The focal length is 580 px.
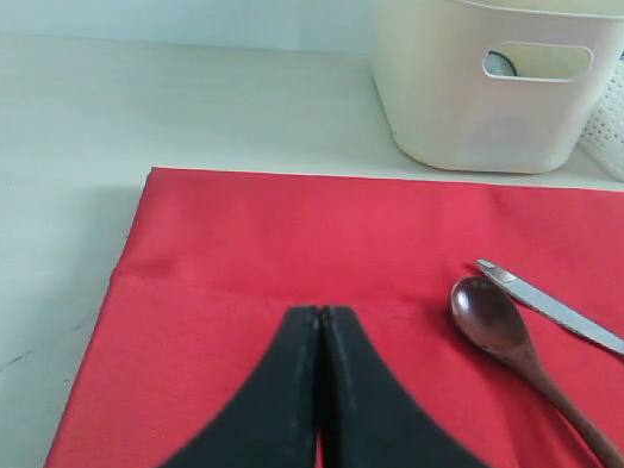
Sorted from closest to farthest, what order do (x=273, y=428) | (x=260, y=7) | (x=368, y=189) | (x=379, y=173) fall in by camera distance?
(x=273, y=428) → (x=368, y=189) → (x=379, y=173) → (x=260, y=7)

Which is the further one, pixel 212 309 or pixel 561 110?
pixel 561 110

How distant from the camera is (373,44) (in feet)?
1.980

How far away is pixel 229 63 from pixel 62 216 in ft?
0.937

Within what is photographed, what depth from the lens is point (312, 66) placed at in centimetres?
63.4

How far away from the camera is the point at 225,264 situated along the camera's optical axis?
36.3 centimetres

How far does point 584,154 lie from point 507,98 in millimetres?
150

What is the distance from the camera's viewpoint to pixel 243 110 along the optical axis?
54.6cm

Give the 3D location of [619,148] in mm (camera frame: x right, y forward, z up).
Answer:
(265, 502, 74)

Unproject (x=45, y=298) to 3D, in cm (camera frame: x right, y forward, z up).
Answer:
(-15.5, 35.0, -3.7)

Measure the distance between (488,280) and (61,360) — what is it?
0.812 ft

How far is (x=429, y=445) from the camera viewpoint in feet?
0.238

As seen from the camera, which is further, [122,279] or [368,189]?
[368,189]

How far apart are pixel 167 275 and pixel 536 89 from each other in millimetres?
297

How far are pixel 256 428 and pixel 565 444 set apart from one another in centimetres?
26.5

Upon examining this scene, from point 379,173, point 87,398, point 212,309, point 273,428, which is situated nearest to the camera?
point 273,428

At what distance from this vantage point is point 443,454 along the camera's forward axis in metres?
0.071

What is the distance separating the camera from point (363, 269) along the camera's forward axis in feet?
1.213

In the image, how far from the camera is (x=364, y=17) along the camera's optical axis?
2.105ft

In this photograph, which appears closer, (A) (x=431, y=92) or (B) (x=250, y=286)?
(B) (x=250, y=286)

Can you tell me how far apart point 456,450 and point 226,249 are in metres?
0.311

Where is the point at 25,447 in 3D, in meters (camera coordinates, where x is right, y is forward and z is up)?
(-0.132, 0.282, -0.098)

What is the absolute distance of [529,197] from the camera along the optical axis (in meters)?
0.445
